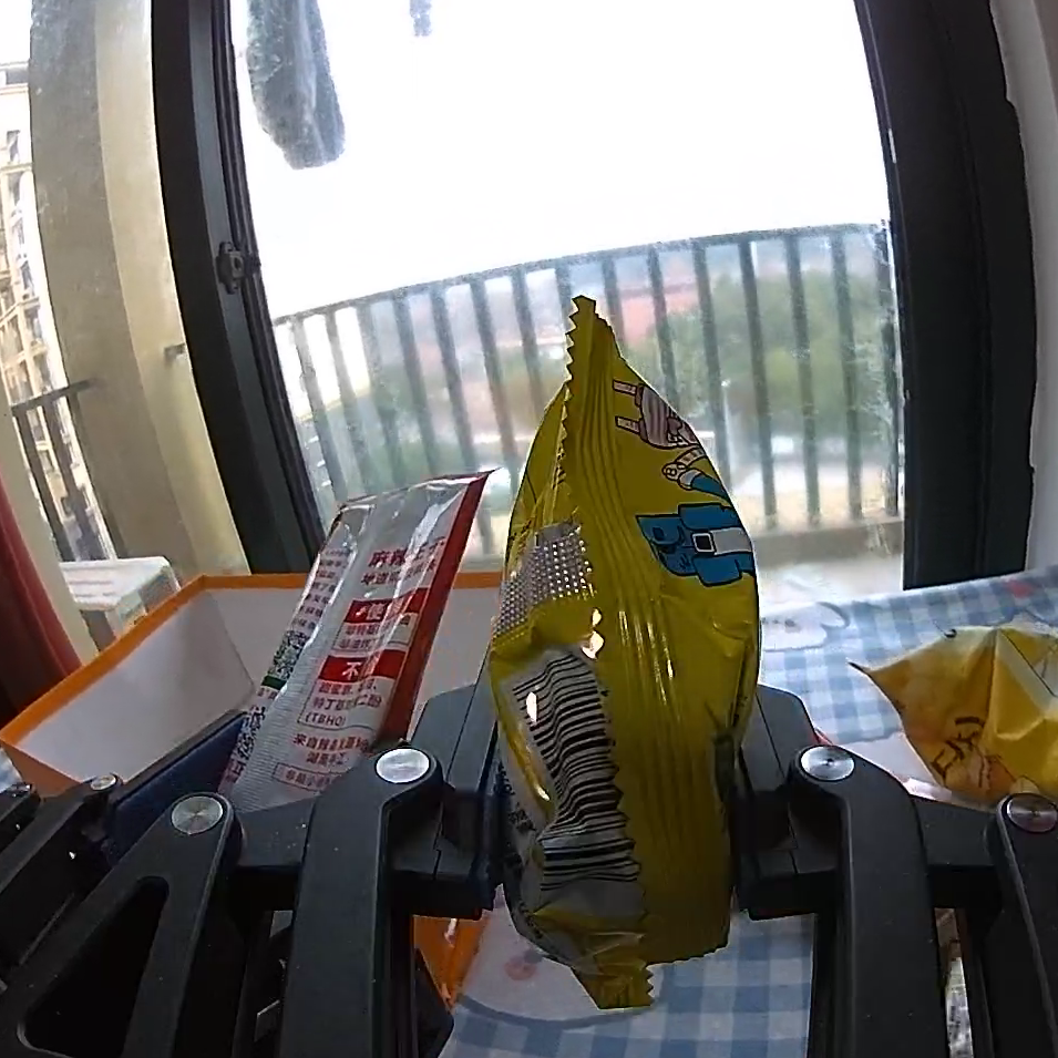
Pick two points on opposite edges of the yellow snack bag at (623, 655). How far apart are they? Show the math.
Actual size: about 3.6 cm
Opposite edges: (489, 640), (758, 671)
Apparent size = sqrt((758 - 489)^2 + (671 - 640)^2) = 271 px
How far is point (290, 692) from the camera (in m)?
0.14
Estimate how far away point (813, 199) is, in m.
0.61
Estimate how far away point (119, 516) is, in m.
2.22
